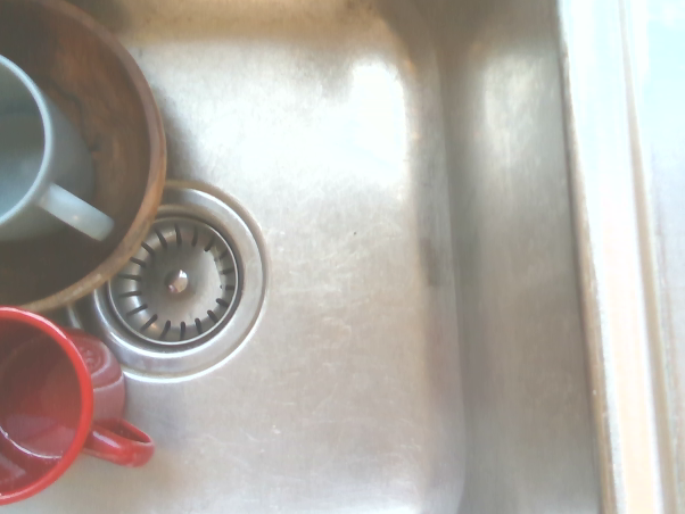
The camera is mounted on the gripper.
how far away is the spot at [32, 428] from the camera in this shot
[centimetres]

38.1

Do you see a round metal strainer anywhere?

Yes

What's the depth of the spot at [421, 99] in this frame in centimetres?

42.2

